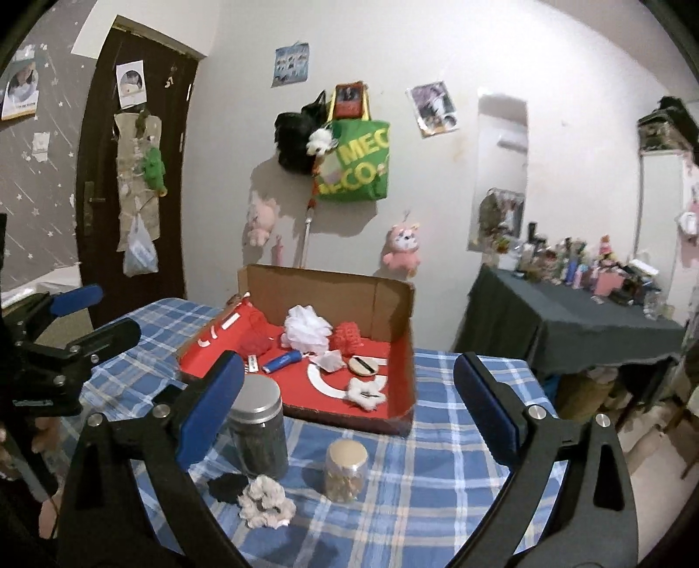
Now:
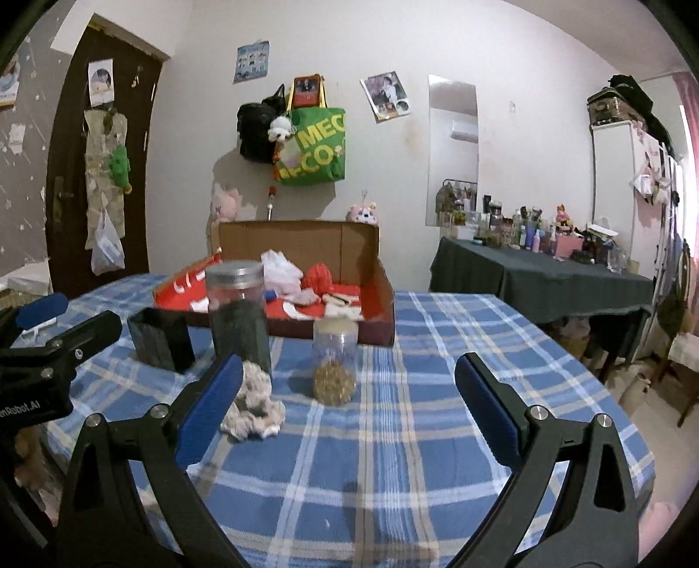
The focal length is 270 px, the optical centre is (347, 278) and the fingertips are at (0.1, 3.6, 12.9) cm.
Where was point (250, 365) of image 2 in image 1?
[266, 479]
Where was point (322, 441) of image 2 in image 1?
[323, 537]
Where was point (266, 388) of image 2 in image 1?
[280, 496]
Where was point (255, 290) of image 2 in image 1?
[272, 421]
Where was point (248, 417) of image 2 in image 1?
[263, 517]
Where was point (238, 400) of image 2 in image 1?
[254, 501]
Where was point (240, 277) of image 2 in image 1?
[260, 413]
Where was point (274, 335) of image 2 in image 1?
[294, 417]
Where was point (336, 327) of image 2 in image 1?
[349, 455]
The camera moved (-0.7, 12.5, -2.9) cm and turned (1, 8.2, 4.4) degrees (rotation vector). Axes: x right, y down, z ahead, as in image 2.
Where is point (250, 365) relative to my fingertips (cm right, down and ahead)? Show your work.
Same point in image 1: (266, 479)
Lens distortion: too large to triangulate
Estimated depth ≈ 20.6 cm
Right of the camera ≈ -8.1 cm
Down from the camera ≈ 7.3 cm
Offset = (right, down, depth) − fingertips = (-8.1, 7.3, 20.6) − (0.1, 3.6, 12.9) = (-8.2, 3.7, 7.7) cm
Between the fingers? no
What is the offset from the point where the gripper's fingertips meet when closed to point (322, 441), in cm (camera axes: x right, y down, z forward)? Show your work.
Same point in image 1: (323, 537)
Lens distortion: too large to triangulate
Estimated depth ≈ 19.3 cm
Right of the camera ≈ -2.1 cm
Down from the camera ≈ 13.4 cm
Offset = (right, down, depth) − fingertips = (-2.1, 13.4, 19.3) − (0.1, 3.6, 12.9) = (-2.2, 9.8, 6.4) cm
Between the fingers? no
